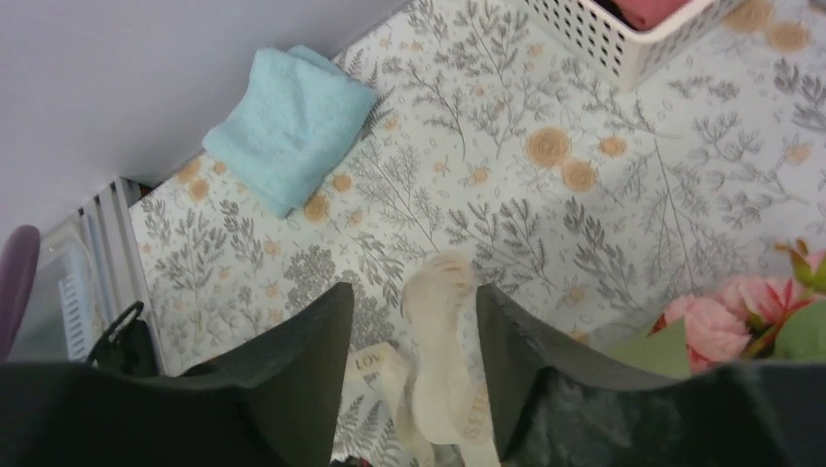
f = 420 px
**Question:** If the bouquet located at (758, 320) slid a bit leftward in the camera's view, would the room between it and the gripper become smaller or larger?
**Answer:** smaller

**Question:** Does the right side of the frame lie nearer to the bouquet located at (758, 320) than the left side does?
**Answer:** yes

